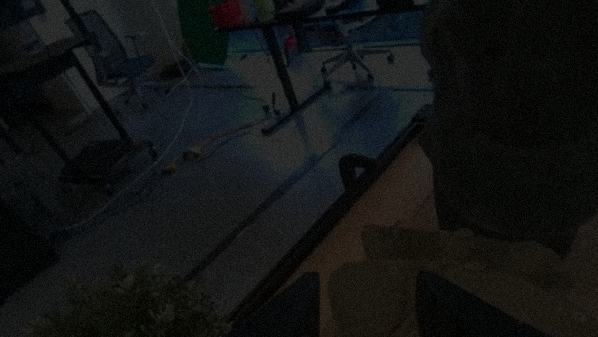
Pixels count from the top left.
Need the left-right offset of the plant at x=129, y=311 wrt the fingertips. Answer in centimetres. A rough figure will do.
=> Left by 17 centimeters.
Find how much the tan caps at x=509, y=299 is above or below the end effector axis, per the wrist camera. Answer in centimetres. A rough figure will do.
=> Down by 9 centimeters.
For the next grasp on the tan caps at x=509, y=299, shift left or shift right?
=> Right.
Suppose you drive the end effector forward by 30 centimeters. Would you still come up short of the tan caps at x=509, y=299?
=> No.
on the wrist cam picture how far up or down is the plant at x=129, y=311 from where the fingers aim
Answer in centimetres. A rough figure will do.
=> Down by 12 centimeters.
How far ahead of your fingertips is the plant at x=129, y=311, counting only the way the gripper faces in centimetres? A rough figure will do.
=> 19 centimeters.
